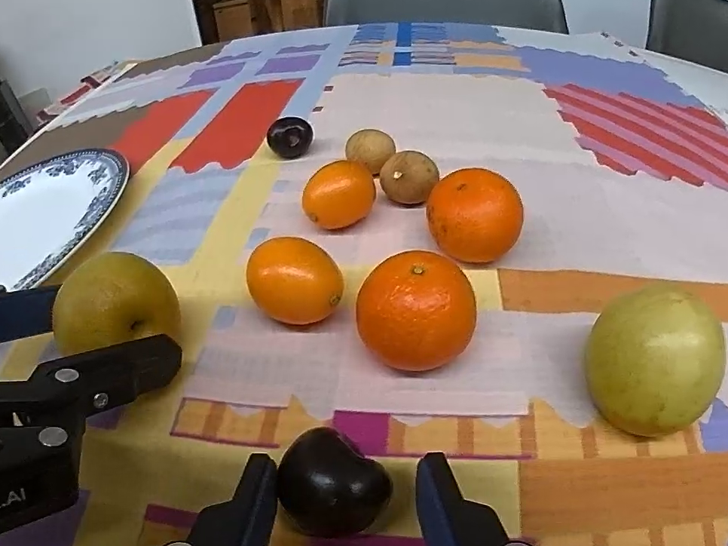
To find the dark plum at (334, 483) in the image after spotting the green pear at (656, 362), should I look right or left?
Left
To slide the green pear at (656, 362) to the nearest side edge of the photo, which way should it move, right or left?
Right
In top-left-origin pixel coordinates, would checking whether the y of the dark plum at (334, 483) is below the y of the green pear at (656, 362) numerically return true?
No
